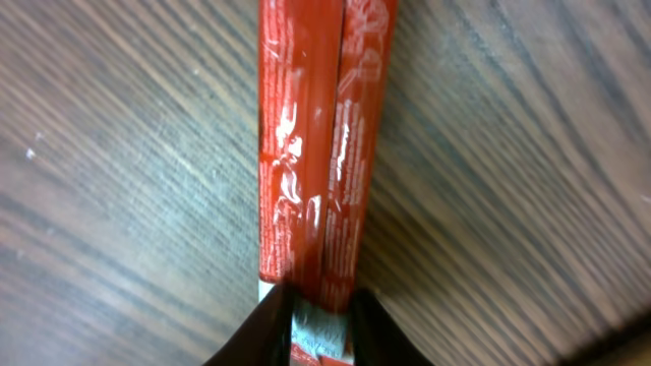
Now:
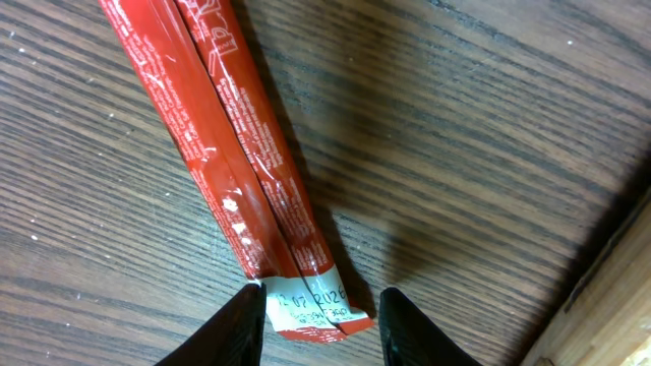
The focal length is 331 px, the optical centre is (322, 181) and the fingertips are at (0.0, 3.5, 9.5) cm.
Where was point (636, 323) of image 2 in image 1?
out of view
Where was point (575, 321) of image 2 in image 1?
out of view
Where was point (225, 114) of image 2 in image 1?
[331, 133]
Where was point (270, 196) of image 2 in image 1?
[329, 226]
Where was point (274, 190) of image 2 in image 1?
[336, 223]
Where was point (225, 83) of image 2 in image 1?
[348, 106]
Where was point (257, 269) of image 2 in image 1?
[277, 276]
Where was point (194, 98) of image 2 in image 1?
[308, 101]
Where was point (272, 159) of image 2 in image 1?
[351, 196]
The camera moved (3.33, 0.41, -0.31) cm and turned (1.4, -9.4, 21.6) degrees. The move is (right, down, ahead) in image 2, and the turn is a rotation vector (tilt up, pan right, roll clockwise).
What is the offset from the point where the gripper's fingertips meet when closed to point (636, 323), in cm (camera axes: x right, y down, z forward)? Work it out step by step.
In image 1: out of view, so can't triangulate
Estimated depth ≈ 7.5 cm
Right of the camera = (x - centre x) * depth / focal length = (636 - 322) * 7.5 / 331 = 7.1 cm
Down from the camera = (y - centre y) * depth / focal length = (323 - 181) * 7.5 / 331 = 3.2 cm
From the fingertips = (right, down, depth) - fingertips = (7.1, 3.2, 7.5) - (0.0, 3.5, 9.5) = (7.1, -0.3, -2.0) cm
Is that point where the fingertips would close? no
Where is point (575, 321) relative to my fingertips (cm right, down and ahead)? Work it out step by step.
In image 1: out of view, so can't triangulate
Estimated depth ≈ 8.7 cm
Right of the camera = (x - centre x) * depth / focal length = (575 - 322) * 8.7 / 331 = 6.6 cm
Down from the camera = (y - centre y) * depth / focal length = (321 - 181) * 8.7 / 331 = 3.7 cm
From the fingertips = (right, down, depth) - fingertips = (6.6, 3.7, 8.7) - (0.0, 3.5, 9.5) = (6.6, 0.2, -0.8) cm
Is that point where the fingertips would close? no
